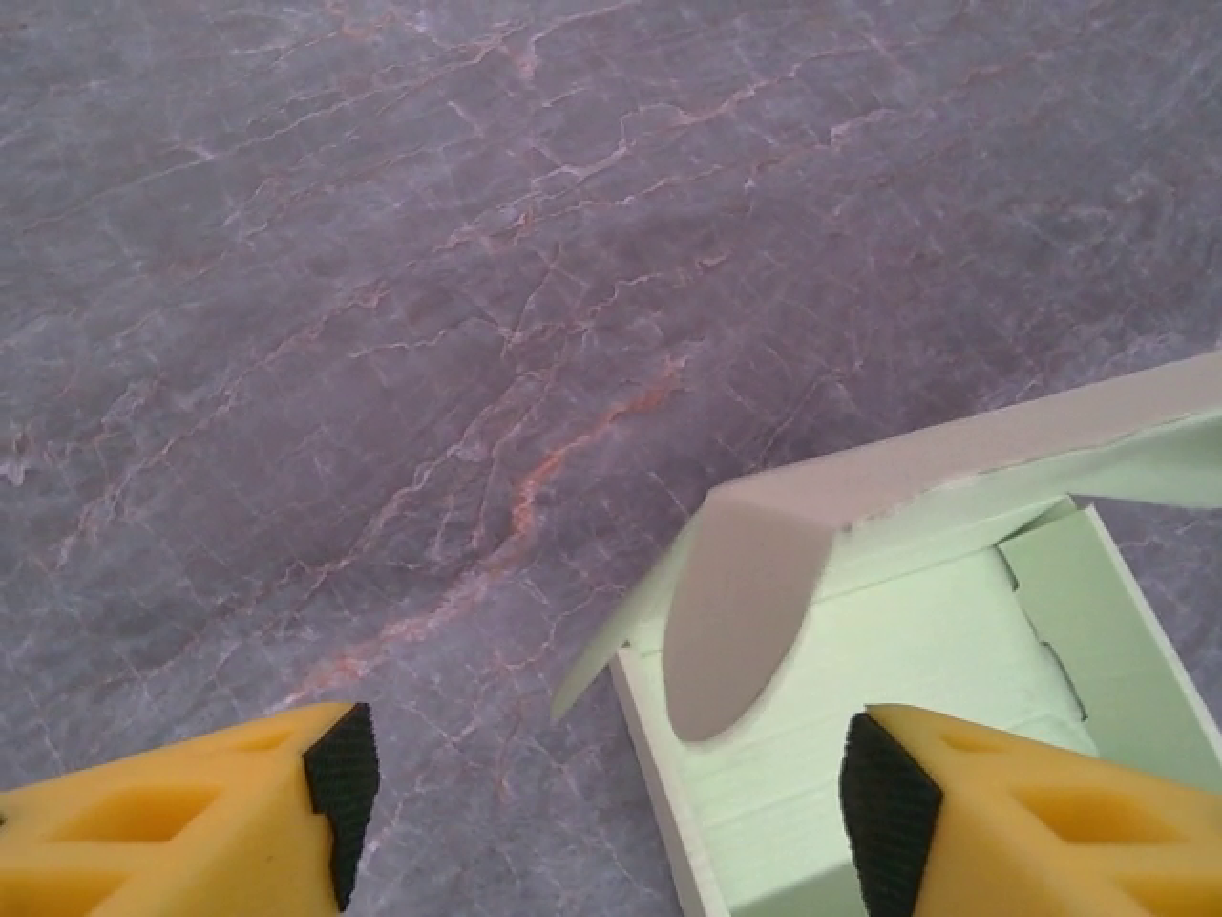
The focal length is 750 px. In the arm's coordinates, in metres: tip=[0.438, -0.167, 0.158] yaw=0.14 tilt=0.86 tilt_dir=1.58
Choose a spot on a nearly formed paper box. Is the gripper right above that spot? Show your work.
Nearly formed paper box: pixel (927, 568)
Where the gripper would land: (546, 758)
Gap right in the picture ≈ 0.130 m
Gap up in the picture ≈ 0.060 m
Picture right, in the arm's axes = (cos(yaw), sin(yaw)) = (cos(0.14), sin(0.14)) = (0.990, 0.140)
Picture up, in the arm's axes = (-sin(yaw), cos(yaw)) = (-0.140, 0.990)
Move = gap right × picture right + gap up × picture up = 0.130 × (0.990, 0.140) + 0.060 × (-0.140, 0.990) = (0.120, 0.078) m
Goal = tip + move = (0.438, -0.167) + (0.120, 0.078) = (0.558, -0.089) m
Distance to move = √(0.120² + 0.078²) = 0.143 m
Lined up (within 0.02 m)? 0.143 ≥ 0.02, so no
